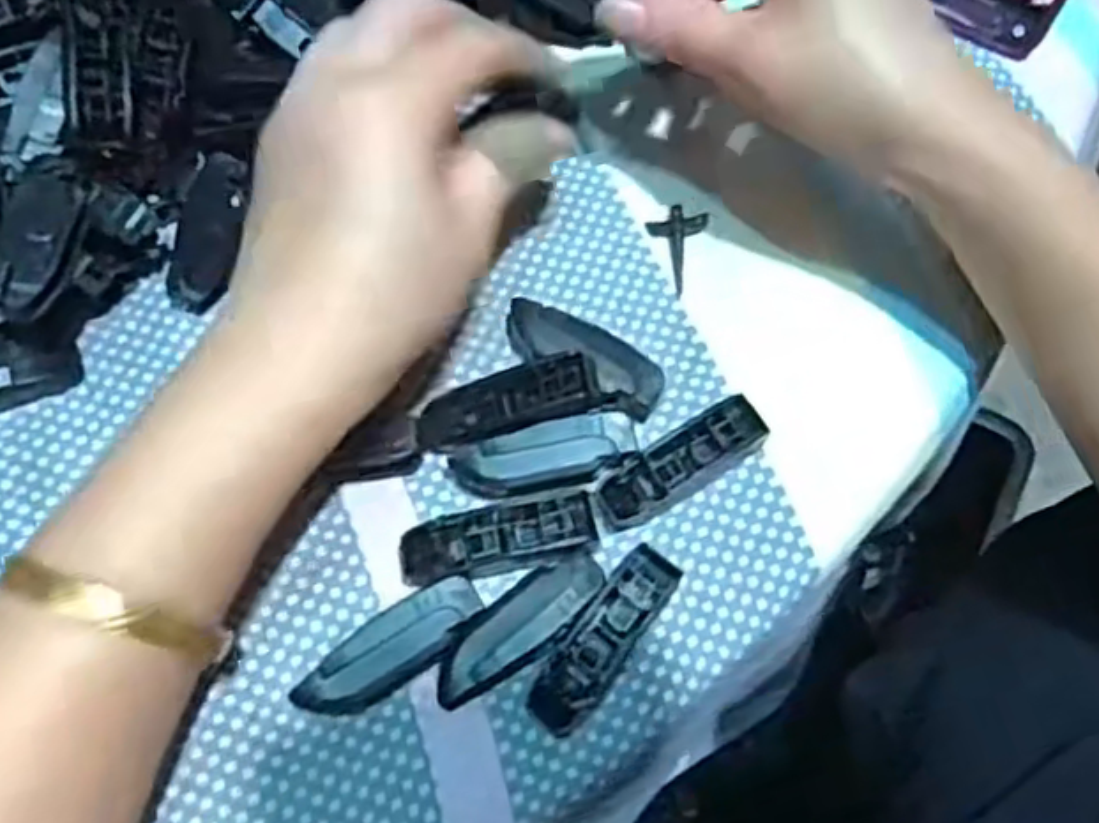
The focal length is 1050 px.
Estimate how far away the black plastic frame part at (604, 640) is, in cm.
29.8
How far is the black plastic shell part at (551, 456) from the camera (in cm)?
31.6
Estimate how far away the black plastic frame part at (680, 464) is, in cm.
32.3
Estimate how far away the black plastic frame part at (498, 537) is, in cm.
31.0
